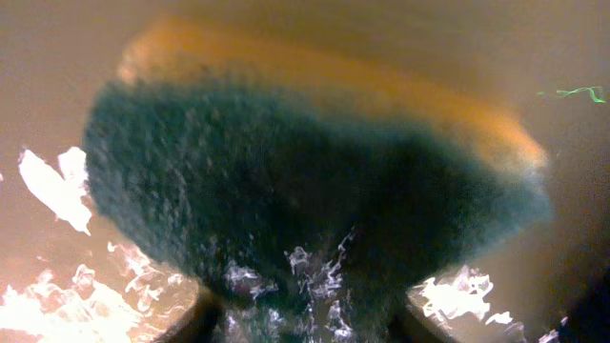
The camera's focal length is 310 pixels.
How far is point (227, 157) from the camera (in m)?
0.075
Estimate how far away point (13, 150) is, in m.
0.079
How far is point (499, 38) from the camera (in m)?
0.065
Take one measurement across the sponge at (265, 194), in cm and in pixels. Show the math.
Real size ~ 11.7 cm
Endpoints: (85, 151), (492, 248)
Apparent size = sqrt((492 - 85)**2 + (248 - 151)**2) = 418 px
